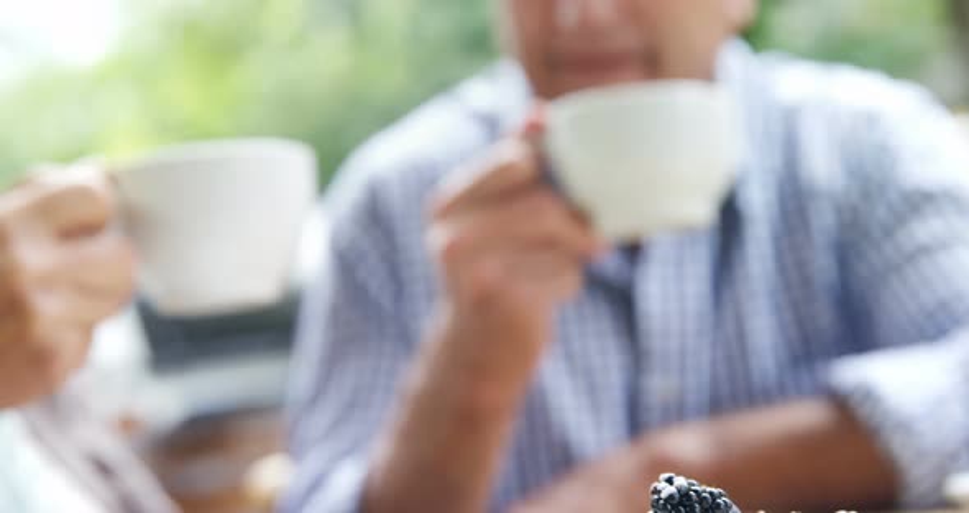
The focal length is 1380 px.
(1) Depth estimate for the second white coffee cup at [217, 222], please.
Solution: ~25.3 inches
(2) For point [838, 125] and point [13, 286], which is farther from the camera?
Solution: Point [838, 125]
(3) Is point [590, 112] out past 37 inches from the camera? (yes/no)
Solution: No
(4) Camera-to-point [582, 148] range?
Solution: ~25.6 inches
